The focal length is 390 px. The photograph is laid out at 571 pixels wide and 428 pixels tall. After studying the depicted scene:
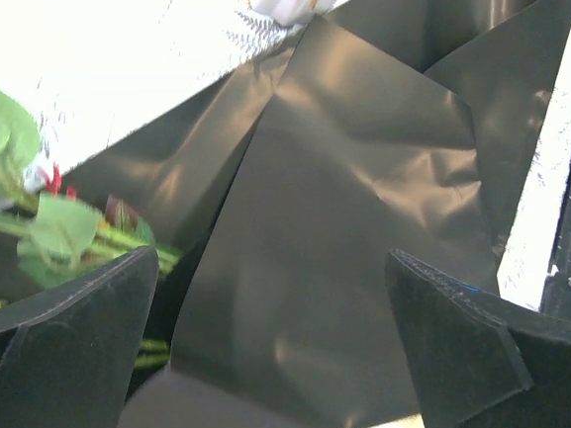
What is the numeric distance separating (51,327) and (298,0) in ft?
0.813

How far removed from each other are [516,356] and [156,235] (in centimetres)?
22.1

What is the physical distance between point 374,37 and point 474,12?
0.109 metres

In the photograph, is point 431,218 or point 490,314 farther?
point 431,218

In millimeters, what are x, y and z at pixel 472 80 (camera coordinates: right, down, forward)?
(160, -114, 332)

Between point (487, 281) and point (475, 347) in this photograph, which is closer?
point (475, 347)

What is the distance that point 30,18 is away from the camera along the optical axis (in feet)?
0.751

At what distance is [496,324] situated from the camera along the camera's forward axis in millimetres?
78

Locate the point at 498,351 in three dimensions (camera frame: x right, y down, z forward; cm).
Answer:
(4.1, 2.7, 7.6)

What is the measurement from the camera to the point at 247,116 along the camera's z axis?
10.97 inches

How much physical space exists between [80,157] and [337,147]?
18.1cm

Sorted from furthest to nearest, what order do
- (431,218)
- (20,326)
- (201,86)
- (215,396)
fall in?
(431,218)
(201,86)
(215,396)
(20,326)

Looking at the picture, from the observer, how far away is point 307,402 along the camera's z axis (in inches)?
9.06

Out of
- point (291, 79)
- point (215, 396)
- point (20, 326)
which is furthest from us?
point (291, 79)

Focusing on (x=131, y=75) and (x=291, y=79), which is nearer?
(x=131, y=75)

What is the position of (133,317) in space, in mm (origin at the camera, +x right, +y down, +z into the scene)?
(-49, 33, 123)

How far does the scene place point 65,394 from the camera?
0.084m

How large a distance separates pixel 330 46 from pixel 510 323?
253 millimetres

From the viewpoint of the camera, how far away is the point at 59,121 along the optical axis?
0.234m

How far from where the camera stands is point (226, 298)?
209 mm

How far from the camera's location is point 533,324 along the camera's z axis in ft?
0.254

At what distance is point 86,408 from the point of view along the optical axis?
0.094 m

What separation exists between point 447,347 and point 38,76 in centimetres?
26.2
